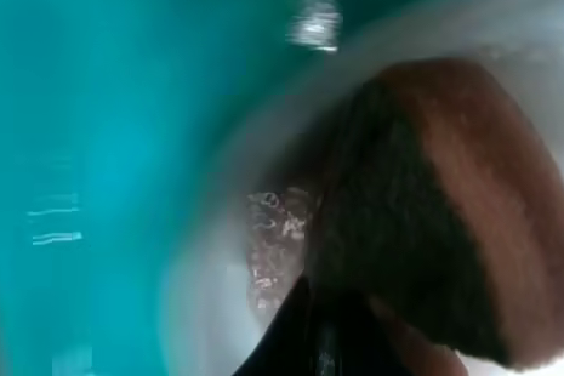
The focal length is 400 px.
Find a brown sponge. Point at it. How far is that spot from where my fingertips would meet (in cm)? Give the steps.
Where the fingertips would meet: at (321, 298), depth ≈ 9.5 cm
Brown sponge: at (446, 234), depth ≈ 7.4 cm
Forward = object depth - fingertip depth = 7.4 - 9.5 = -2.1 cm
Right of the fingertips ≈ 2.4 cm
Down from the fingertips ≈ -1.9 cm
Distance = sqrt(forward^2 + right^2 + down^2) = sqrt((-2.1)^2 + 2.4^2 + (-1.9)^2) = 3.7 cm
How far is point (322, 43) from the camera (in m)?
0.083
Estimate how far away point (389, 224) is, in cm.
8.0
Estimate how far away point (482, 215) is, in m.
0.074
